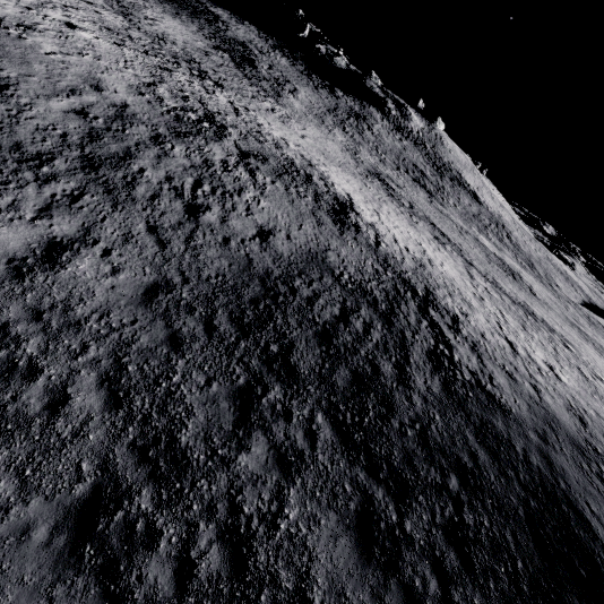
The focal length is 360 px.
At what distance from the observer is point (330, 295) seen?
14.6 metres

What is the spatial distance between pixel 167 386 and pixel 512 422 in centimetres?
1290

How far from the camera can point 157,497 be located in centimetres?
673

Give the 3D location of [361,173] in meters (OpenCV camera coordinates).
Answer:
(6.41, -14.00, 40.83)

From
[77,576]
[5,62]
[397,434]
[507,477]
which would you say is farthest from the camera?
[5,62]

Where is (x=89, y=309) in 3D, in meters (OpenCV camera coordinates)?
(-5.32, 0.20, 8.87)

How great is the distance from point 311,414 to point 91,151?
40.6ft

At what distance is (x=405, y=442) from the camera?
10.7 metres

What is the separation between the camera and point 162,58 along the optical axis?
28.5 m

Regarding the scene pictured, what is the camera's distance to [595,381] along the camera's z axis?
25.2 m

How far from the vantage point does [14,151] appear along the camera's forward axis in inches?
444

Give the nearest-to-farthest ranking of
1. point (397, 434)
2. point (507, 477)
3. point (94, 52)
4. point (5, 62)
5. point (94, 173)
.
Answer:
point (397, 434)
point (507, 477)
point (94, 173)
point (5, 62)
point (94, 52)

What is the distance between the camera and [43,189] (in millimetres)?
10863

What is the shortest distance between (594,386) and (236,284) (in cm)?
2477

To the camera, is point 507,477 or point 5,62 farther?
point 5,62

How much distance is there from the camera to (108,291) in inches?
375

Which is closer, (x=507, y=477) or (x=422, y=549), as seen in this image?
(x=422, y=549)

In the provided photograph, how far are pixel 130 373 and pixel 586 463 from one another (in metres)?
17.0

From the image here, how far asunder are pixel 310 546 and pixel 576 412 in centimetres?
1659

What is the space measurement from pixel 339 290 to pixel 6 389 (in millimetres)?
11383

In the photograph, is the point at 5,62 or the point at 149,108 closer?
the point at 5,62

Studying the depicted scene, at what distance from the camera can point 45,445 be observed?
646cm

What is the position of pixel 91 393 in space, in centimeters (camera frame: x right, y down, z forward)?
(-453, 196, 750)
